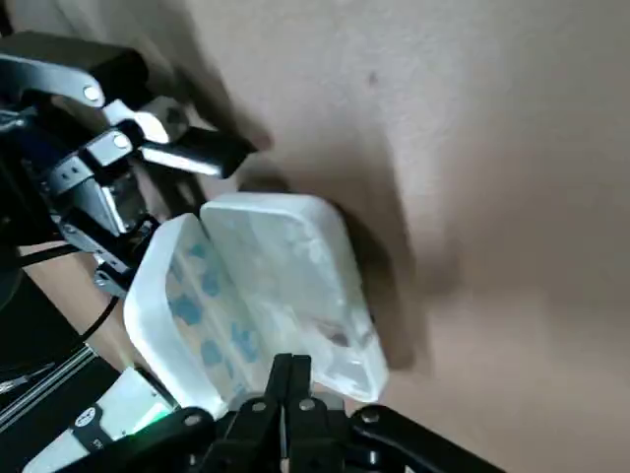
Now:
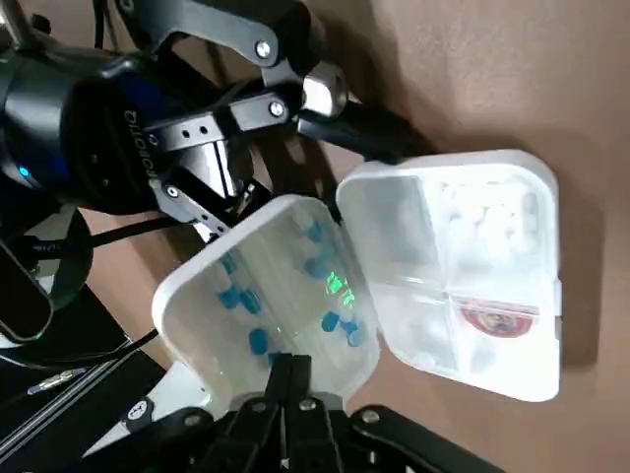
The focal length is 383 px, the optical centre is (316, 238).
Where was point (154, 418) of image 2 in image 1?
[104, 424]
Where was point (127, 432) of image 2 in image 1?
[76, 439]
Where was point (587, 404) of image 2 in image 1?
[417, 400]
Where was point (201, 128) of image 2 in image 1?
[72, 169]
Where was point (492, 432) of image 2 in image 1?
hidden
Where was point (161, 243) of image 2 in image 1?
hidden
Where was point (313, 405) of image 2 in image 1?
on the gripper
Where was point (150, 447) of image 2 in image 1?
on the gripper
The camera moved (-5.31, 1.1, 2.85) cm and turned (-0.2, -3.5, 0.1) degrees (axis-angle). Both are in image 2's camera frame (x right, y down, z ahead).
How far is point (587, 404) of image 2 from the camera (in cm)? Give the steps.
Same point in image 1: (417, 400)
Lens distortion: small
With the camera's turn undone = (417, 400) rotated by (0.2, 3.5, -0.1) degrees = (443, 401)
Shift in x = 443 - 587 = -144 px
Pixels from centre = 443 - 316 = 127 px
Depth = (focal length * move right - pixels from centre * move ahead) / shift = (383 * (-5.31) - 127 * 2.85) / (-144) = (-2033.73 - 361.95) / (-144) = -2395.68 / (-144) = 16.6 cm
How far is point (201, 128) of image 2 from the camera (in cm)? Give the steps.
Same point in image 1: (72, 169)
Lens distortion: small
With the camera's turn undone = (72, 169) rotated by (0.2, 3.5, -0.1) degrees = (103, 171)
Shift in x = 103 - 201 = -98 px
Pixels from centre = 103 - 316 = -213 px
Depth = (focal length * move right - pixels from centre * move ahead) / shift = (383 * (-5.31) - (-213) * 2.85) / (-98) = (-2033.73 - (-607.05)) / (-98) = -1426.68 / (-98) = 14.6 cm
